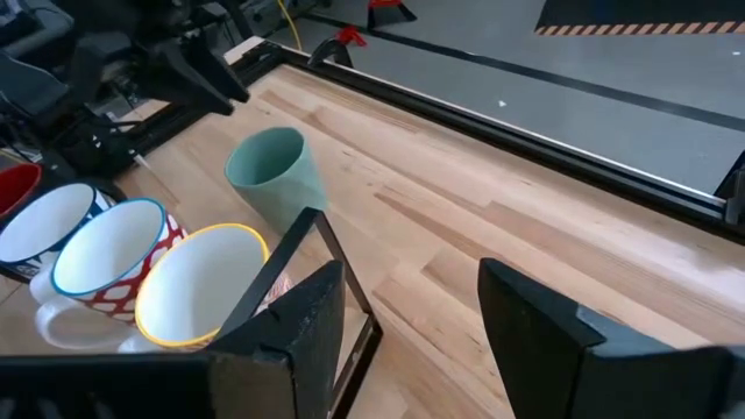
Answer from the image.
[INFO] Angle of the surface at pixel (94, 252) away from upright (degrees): 80°
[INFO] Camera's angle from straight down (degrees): 42°
